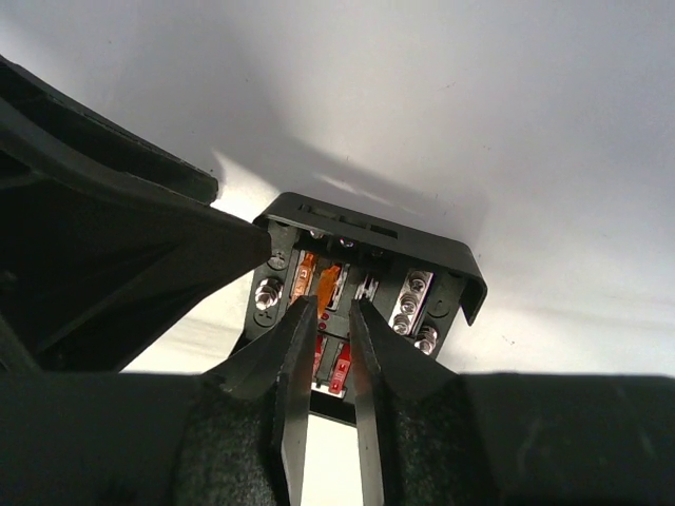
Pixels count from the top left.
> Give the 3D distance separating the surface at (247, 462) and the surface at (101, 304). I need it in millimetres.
Just about 70 millimetres.
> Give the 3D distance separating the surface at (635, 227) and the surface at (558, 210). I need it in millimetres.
Just about 31 millimetres.
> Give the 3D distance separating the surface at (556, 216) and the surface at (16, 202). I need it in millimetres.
Just about 172 millimetres.
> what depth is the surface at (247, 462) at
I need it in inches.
Roughly 2.4 inches.
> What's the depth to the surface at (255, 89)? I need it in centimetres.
Approximately 15.9 centimetres.
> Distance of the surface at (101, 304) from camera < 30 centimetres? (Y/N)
Y.
